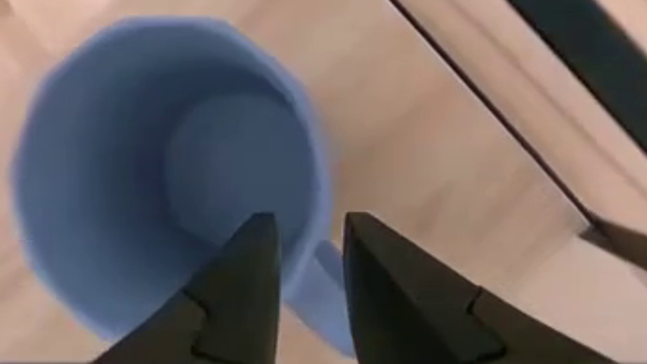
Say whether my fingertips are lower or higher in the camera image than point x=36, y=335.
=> Higher
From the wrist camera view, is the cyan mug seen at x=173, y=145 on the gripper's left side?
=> Yes
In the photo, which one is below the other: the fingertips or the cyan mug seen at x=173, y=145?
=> The fingertips
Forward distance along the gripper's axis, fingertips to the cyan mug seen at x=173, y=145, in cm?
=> Approx. 13.7 centimeters
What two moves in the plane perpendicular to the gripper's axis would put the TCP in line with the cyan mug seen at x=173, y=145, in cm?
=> 4.9 centimeters left and 3.7 centimeters down
